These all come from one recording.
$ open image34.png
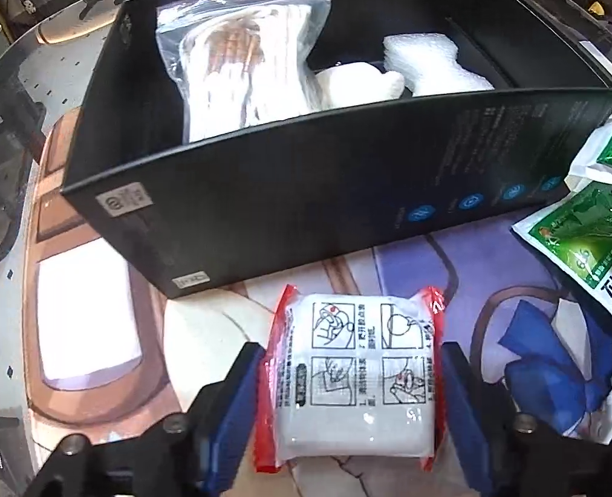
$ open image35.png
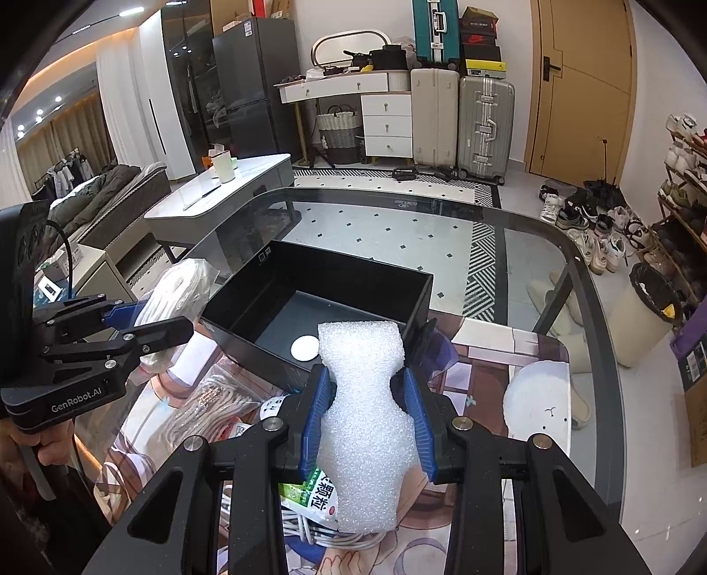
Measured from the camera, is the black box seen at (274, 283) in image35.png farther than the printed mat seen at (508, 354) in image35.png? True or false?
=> true
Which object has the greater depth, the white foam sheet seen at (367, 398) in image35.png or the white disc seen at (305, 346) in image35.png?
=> white disc
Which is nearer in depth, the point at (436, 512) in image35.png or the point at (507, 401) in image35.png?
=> point at (436, 512) in image35.png
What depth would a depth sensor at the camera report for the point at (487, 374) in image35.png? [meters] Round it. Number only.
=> 0.23
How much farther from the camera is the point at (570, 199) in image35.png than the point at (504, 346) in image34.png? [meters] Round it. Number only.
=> 1.21
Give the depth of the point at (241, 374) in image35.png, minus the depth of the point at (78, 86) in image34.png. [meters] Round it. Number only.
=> -0.71
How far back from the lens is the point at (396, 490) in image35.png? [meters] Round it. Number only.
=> 0.09
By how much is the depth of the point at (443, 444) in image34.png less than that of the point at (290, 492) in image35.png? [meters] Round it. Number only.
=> 0.04
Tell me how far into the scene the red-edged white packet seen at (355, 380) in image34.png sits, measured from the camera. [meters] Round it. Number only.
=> 0.10
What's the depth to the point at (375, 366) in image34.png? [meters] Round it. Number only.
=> 0.10
